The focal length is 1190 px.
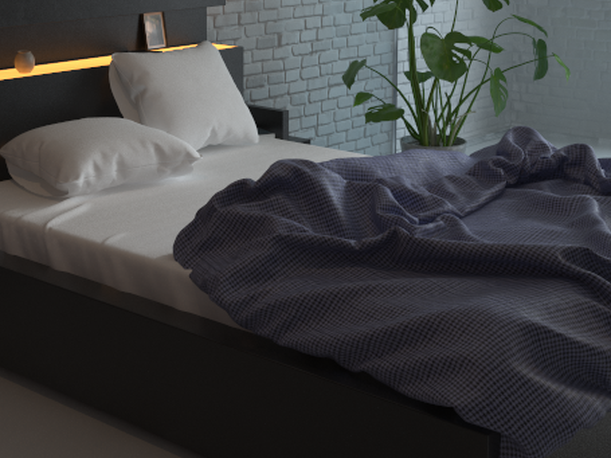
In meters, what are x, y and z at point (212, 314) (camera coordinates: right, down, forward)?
(-0.24, 0.21, 3.06)

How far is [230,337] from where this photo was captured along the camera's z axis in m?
2.94

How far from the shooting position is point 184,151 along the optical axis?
397 cm

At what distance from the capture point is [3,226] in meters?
3.56

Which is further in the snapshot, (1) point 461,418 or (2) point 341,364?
(2) point 341,364

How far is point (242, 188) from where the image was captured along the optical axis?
3.17 meters

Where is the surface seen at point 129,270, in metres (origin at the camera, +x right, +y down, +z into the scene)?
(-0.47, 0.11, 3.23)

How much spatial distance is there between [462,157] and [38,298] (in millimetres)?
1414

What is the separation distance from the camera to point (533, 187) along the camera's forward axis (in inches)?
142

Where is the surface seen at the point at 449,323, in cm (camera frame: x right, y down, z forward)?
(30, 19, 261)

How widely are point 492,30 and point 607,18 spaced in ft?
2.00

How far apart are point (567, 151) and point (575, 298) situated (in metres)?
1.06

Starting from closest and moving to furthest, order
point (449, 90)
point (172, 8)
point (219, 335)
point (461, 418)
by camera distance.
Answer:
1. point (461, 418)
2. point (219, 335)
3. point (172, 8)
4. point (449, 90)

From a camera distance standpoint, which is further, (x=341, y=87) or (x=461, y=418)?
(x=341, y=87)

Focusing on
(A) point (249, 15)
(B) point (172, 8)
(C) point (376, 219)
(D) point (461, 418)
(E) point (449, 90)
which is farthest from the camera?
(E) point (449, 90)

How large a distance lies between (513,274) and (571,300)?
0.62 ft

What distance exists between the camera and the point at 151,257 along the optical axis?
3.20 meters

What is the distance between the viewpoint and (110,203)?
373cm

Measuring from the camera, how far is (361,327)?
8.92 feet

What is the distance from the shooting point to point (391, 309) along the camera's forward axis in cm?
272

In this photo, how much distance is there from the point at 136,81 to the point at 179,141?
415 millimetres

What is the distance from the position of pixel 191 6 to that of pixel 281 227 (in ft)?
6.52
